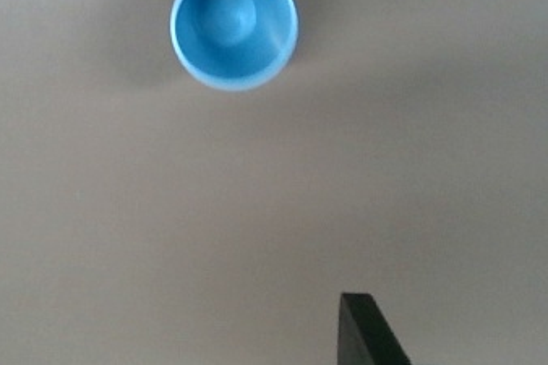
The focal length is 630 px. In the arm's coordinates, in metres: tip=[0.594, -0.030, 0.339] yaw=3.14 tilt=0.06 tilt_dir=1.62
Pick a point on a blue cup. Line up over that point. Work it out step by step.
Blue cup: pixel (232, 26)
Where the gripper would land: (179, 106)
Error right in the picture: about 0.043 m
Error up in the picture: about 0.063 m
Picture right, in the arm's axes = (cos(yaw), sin(yaw)) = (cos(3.14), sin(3.14)) = (-1.000, 0.002)
Picture up, in the arm's axes = (-sin(yaw), cos(yaw)) = (-0.002, -1.000)
Move = error right * picture right + error up * picture up = 0.043 * (-1.000, 0.002) + 0.063 * (-0.002, -1.000) = (-0.043, -0.063) m
New position = tip + move = (0.594, -0.030) + (-0.043, -0.063) = (0.551, -0.093) m
Length of the move = sqrt((-0.043)^2 + (-0.063)^2) = 0.076 m
Lined up already (within 0.02 m)? 0.076 >= 0.02, so no
